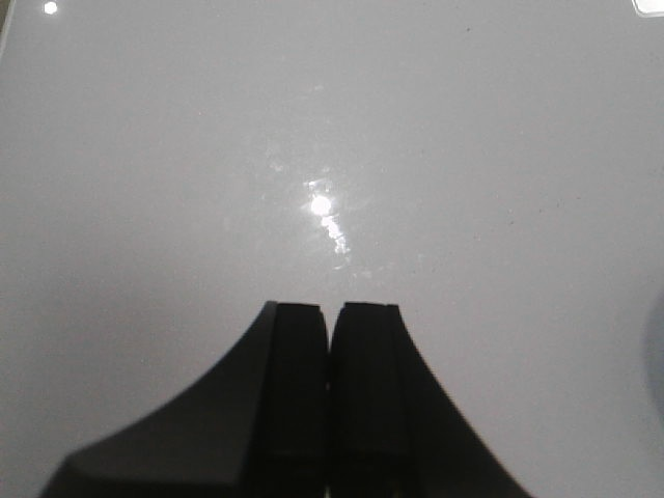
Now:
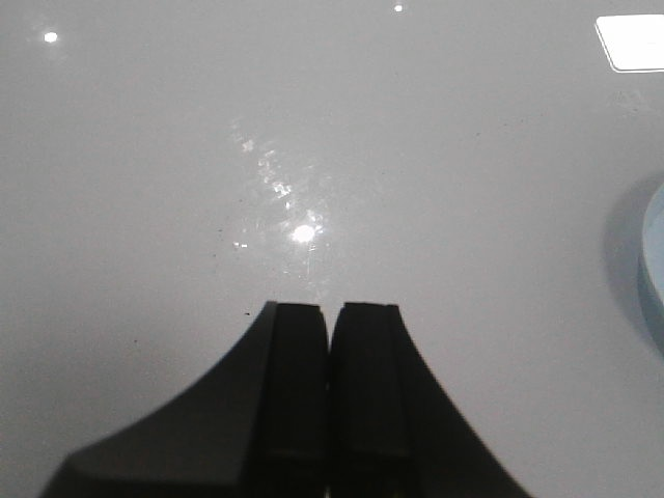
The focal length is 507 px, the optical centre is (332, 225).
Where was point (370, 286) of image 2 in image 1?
hidden
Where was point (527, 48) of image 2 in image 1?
[560, 113]
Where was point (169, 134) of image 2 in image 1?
[191, 234]
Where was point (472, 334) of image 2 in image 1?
[513, 463]
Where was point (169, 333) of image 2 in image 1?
hidden
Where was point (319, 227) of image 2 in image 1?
hidden
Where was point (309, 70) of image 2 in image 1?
[330, 149]
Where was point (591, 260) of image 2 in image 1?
[633, 373]
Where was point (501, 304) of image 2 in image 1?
[542, 427]
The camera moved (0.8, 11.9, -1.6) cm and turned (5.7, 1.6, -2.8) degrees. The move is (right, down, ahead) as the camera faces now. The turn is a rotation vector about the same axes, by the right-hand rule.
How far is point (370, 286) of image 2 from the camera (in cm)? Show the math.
Match in image 1: hidden, so can't triangulate
Depth ≈ 34.8 cm
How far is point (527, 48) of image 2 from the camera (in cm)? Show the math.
Match in image 1: (560, 113)
Lens distortion: small
Without the rotation = (560, 113) rotated by (-5.7, -1.6, 2.8) degrees = (544, 176)
Disparity in y = 176 − 48 = 128 px
Pixels from centre = 176 − 225 = -49 px
Depth = (focal length × move down − pixels from centre × move ahead) ÷ disparity = (507 × 11.9 − (-49) × (-1.6)) ÷ 128 = (6033.3 − 78.4) ÷ 128 = 5954.9 ÷ 128 = 46.5 cm
